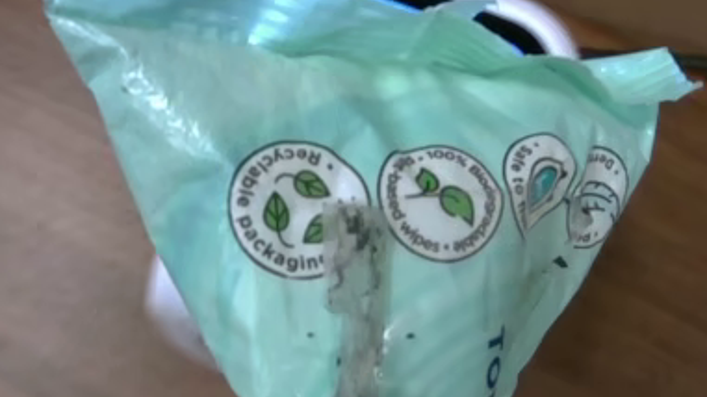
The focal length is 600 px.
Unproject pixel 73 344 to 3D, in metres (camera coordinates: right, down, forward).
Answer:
(-0.097, 0.051, 0.212)

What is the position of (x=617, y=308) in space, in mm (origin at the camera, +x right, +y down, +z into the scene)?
(99, 41, 218)

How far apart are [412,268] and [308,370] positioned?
0.015 metres

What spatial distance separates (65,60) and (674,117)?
0.249 meters

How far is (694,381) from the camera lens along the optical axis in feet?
0.688

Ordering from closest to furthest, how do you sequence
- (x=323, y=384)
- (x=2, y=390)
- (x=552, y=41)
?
(x=323, y=384), (x=552, y=41), (x=2, y=390)

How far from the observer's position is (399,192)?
0.063 m

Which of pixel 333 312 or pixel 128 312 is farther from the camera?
pixel 128 312

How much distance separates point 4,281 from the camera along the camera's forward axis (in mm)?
219

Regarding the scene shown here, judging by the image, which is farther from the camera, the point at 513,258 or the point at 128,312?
the point at 128,312

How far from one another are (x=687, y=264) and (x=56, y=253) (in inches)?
9.31

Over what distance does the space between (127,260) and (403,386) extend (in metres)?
0.180

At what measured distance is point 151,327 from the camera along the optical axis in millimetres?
214

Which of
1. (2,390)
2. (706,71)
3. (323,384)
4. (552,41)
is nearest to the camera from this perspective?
(323,384)

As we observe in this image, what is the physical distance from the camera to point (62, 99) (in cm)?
24.3

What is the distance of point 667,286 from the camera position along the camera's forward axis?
0.725 feet

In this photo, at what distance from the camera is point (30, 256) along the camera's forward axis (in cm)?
22.2

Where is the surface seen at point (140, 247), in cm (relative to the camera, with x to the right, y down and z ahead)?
(-7.7, 1.8, 22.3)

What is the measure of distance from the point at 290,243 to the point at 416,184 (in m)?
0.015

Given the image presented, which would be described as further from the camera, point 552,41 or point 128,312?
point 128,312

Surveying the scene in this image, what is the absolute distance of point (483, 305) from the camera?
65 mm

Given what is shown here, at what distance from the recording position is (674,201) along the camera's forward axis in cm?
23.2
